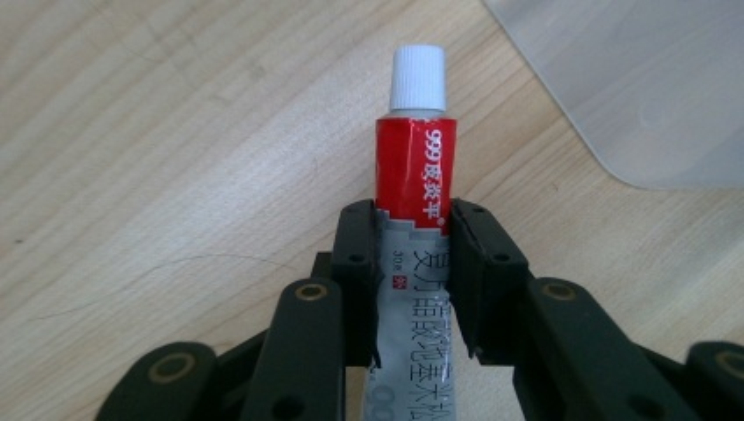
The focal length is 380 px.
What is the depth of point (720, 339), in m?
0.148
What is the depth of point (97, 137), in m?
0.132
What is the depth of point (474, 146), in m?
0.140
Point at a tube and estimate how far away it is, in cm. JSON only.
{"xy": [409, 390], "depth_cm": 9.4}
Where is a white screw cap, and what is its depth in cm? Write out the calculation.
Position in the image: (420, 85)
Opposite edges: (417, 46), (417, 107)
Size in the image = 107 - 46 = 61 px
Real size ≈ 1.5 cm
Depth = focal length · real size / size in the image = 380 · 1.5 / 61 = 9.3 cm
